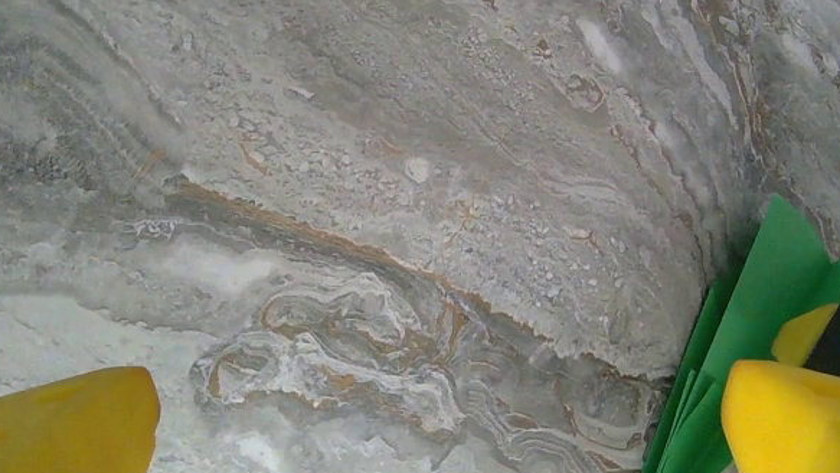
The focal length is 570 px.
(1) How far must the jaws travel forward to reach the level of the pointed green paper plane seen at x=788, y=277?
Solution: 179 mm.
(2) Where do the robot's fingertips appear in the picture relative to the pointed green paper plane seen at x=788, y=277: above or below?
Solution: Below.
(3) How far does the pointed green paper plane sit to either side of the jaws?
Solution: Right by 187 mm.
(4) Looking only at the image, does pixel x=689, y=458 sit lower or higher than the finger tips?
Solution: Lower.
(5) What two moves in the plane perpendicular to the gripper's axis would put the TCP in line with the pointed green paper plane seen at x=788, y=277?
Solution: Right by 187 mm, down by 100 mm.
